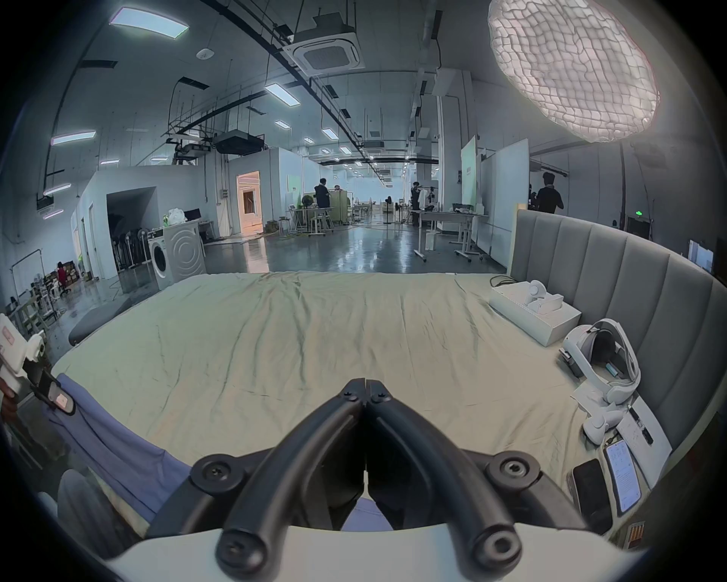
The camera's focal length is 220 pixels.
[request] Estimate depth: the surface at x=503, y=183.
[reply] Around 98.4in
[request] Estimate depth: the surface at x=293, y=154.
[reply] Around 249.9in
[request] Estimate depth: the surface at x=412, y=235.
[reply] Around 203.5in
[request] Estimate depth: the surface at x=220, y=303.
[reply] Around 29.5in
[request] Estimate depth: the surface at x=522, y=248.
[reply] Around 32.9in
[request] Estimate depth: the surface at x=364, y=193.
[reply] Around 255.8in
